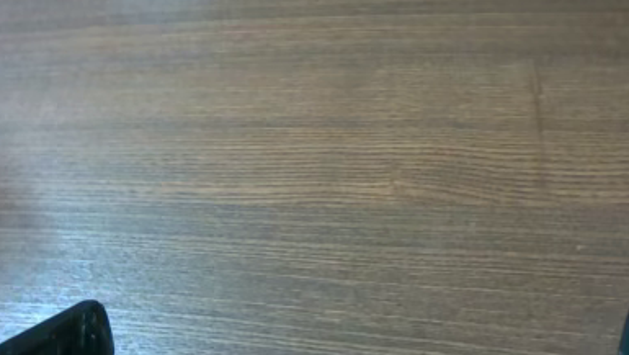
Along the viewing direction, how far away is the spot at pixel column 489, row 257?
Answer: 23.3 centimetres.
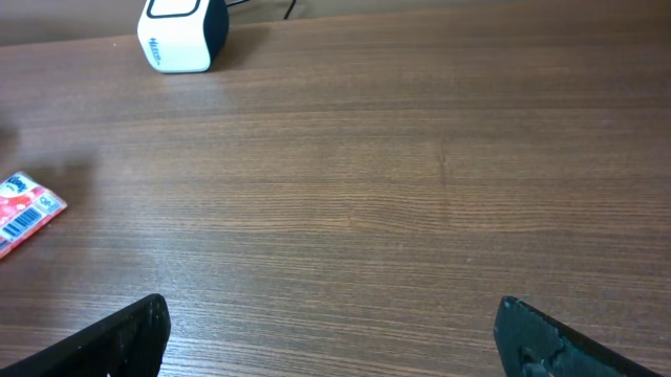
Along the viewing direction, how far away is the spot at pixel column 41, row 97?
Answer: 45.2 centimetres.
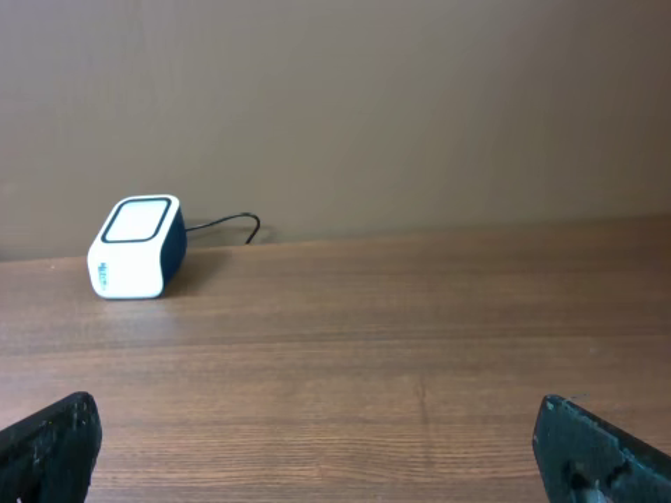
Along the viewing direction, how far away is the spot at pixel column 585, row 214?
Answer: 63.5 centimetres.
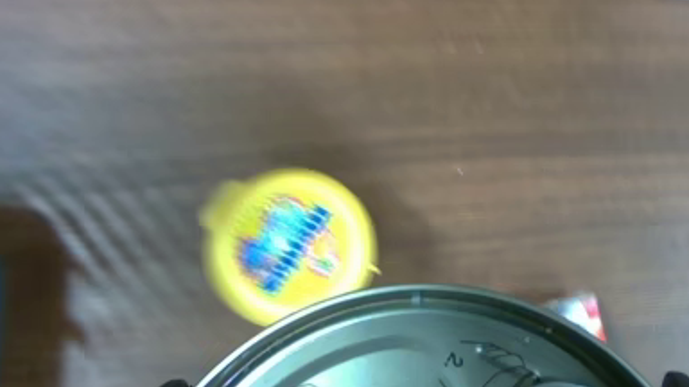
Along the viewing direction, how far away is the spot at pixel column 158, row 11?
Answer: 31.5 centimetres.
